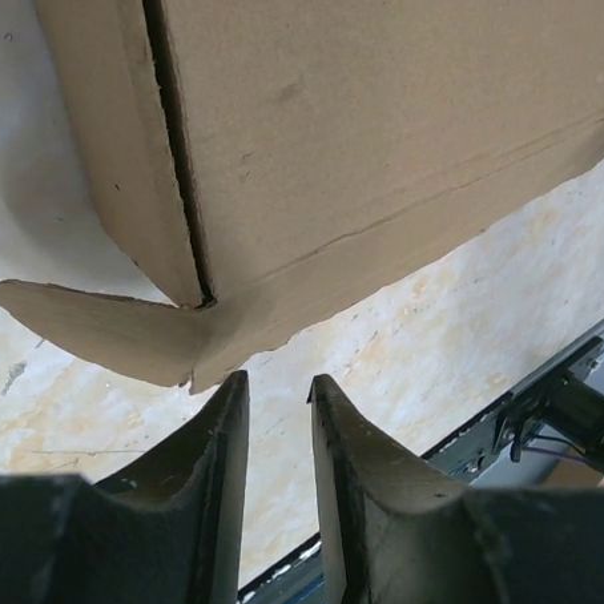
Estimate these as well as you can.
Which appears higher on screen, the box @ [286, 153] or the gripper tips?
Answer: the box @ [286, 153]
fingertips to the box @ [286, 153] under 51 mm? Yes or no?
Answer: no
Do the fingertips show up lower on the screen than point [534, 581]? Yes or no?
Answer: no
